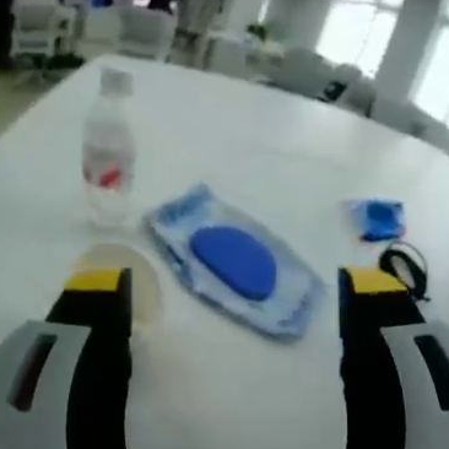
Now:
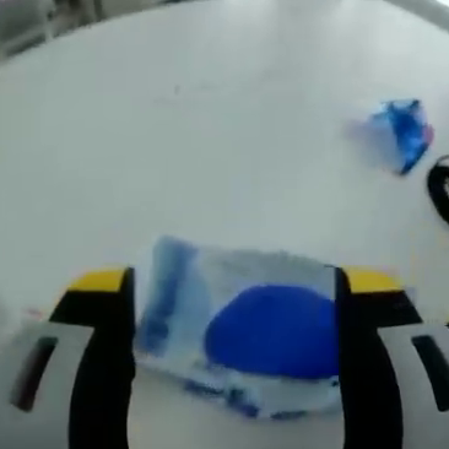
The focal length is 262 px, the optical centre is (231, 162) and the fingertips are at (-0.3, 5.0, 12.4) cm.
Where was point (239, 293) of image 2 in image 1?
[226, 225]
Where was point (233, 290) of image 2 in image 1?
[224, 222]
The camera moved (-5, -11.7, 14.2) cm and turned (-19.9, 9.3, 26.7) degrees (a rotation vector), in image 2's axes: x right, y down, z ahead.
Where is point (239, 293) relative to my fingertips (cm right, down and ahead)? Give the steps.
In image 1: (226, 225)
Lens distortion: too large to triangulate
Depth ≈ 17.1 cm
Right of the camera ≈ 0.6 cm
Down from the camera ≈ 9.4 cm
Offset = (right, down, depth) - fingertips = (0.6, 9.4, 17.1) - (-0.3, 5.0, 12.4) = (0.9, 4.4, 4.7) cm
Between the fingers? no
